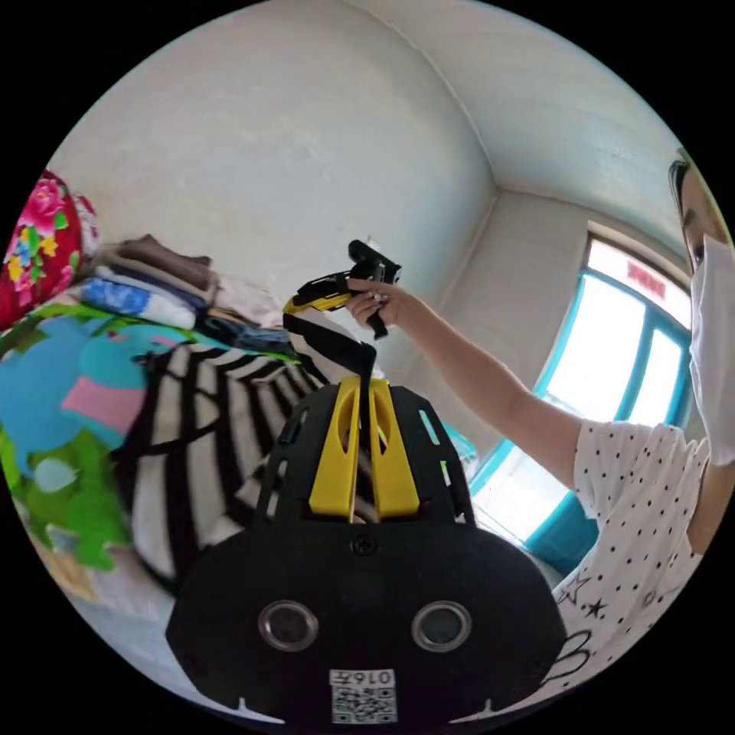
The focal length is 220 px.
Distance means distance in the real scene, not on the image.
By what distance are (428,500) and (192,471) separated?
275 mm

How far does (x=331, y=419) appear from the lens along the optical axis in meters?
0.091

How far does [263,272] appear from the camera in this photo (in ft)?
3.116

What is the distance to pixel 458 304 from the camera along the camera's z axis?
6.686ft

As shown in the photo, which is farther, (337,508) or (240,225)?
(240,225)

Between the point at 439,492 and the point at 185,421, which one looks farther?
the point at 185,421

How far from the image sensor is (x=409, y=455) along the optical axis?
76 mm

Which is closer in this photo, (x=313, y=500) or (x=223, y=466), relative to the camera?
(x=313, y=500)

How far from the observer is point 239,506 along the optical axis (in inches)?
7.43

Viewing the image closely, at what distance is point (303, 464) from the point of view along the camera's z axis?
0.072 meters

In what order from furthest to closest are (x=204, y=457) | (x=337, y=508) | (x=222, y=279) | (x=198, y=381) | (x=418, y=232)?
(x=418, y=232) > (x=222, y=279) > (x=198, y=381) > (x=204, y=457) > (x=337, y=508)

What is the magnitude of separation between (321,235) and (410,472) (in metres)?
1.286

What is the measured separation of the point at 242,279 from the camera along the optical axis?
89.4cm

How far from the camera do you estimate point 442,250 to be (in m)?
1.739

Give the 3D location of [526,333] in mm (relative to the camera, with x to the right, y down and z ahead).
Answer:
(1389, -364, 1597)

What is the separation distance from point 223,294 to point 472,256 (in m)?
2.356

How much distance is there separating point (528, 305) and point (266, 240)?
2091 mm

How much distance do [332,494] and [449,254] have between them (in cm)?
228.4

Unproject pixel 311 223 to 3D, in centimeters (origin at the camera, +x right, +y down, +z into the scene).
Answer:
(-30.8, -80.3, 96.6)

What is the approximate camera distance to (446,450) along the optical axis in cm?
7.7

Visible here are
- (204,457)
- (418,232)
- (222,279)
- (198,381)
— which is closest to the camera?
(204,457)

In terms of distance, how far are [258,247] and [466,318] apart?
1.866 m

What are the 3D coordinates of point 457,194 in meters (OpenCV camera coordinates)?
(0.815, -1.665, 1.490)
